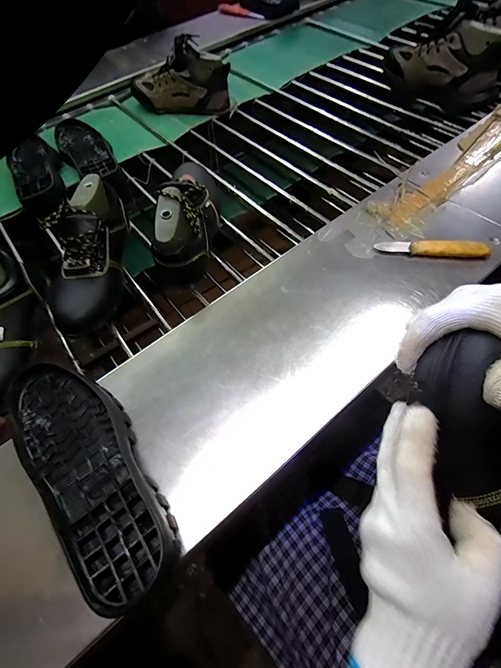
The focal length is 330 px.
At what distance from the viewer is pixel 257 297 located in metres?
0.48

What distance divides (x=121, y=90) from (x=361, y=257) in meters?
0.85

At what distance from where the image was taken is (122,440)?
351mm

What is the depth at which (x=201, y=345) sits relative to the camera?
1.451 ft

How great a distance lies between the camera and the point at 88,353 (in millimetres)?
733

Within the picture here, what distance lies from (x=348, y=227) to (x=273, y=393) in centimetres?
31.2

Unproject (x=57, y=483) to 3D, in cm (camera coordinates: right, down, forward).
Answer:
(-20.4, 15.8, 34.4)

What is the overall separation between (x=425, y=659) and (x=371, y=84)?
1.11 m

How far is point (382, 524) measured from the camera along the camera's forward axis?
0.806ft

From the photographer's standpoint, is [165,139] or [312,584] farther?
[165,139]

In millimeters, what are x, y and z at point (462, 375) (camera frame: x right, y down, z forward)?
(162, 31, 249)

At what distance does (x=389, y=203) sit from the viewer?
0.57m

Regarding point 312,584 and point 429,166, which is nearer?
point 312,584

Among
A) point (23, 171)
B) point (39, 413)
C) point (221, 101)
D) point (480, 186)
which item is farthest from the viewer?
point (221, 101)

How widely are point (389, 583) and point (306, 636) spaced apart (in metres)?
0.23

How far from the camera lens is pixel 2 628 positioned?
0.42 metres

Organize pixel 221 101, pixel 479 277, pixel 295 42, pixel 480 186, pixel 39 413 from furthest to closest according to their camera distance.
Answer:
1. pixel 295 42
2. pixel 221 101
3. pixel 480 186
4. pixel 479 277
5. pixel 39 413

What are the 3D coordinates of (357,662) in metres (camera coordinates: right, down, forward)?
(0.075, 0.231, 0.229)

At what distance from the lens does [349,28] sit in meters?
1.11

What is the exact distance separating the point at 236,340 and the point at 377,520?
262mm

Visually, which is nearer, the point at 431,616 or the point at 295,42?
the point at 431,616

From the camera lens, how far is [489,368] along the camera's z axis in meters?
0.24

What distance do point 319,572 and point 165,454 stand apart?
251 millimetres
